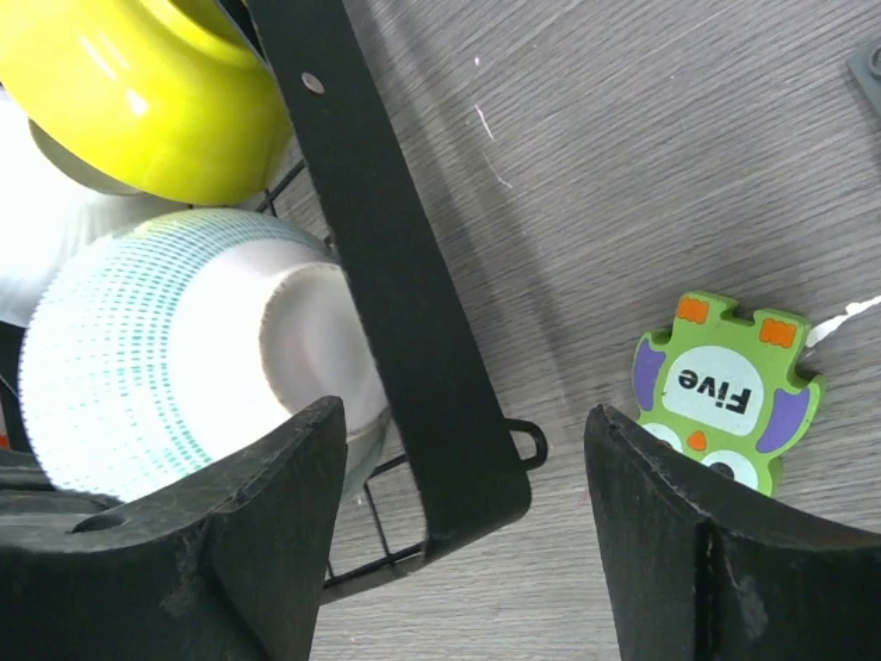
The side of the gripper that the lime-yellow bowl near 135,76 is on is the left.
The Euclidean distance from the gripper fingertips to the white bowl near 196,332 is 7 cm.
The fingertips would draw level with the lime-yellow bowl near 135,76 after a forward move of 11 cm.
